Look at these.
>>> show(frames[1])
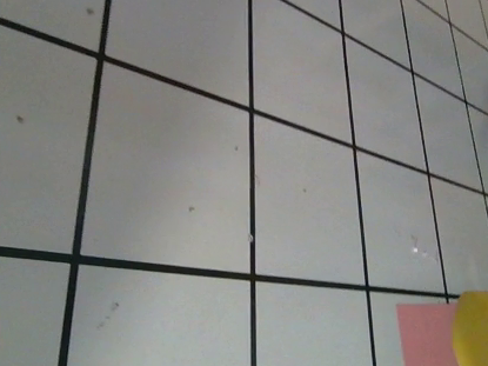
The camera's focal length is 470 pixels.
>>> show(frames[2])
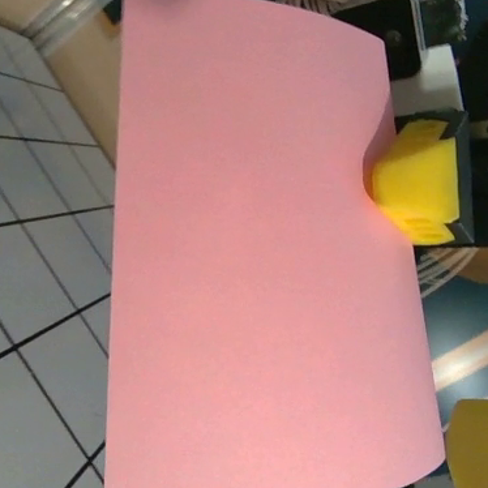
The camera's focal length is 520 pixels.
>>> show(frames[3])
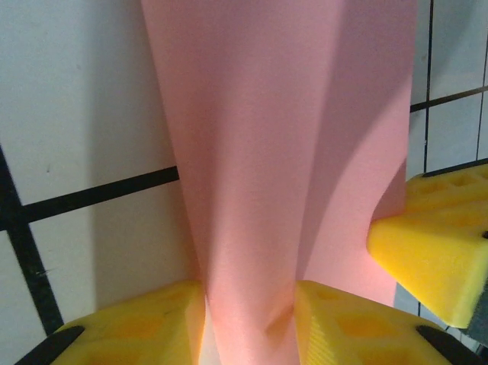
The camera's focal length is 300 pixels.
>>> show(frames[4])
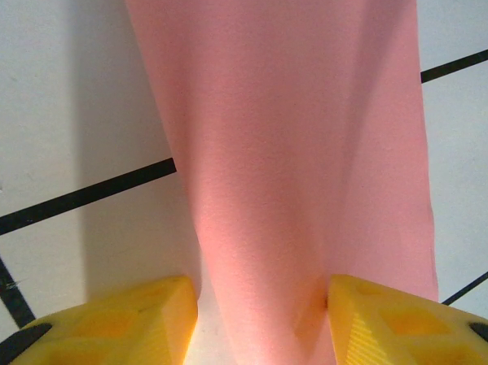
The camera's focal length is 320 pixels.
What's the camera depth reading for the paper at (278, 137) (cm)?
Approximately 9.2 cm.
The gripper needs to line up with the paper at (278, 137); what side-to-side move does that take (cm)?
About 0.6 cm to the right, I think.
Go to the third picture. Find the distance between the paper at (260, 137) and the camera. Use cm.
Approximately 8.3 cm.
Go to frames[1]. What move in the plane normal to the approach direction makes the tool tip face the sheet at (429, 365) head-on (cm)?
You'd go 14.8 cm to the right and 21.0 cm down.
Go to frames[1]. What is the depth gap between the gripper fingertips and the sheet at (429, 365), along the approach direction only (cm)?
About 15.2 cm, forward only.
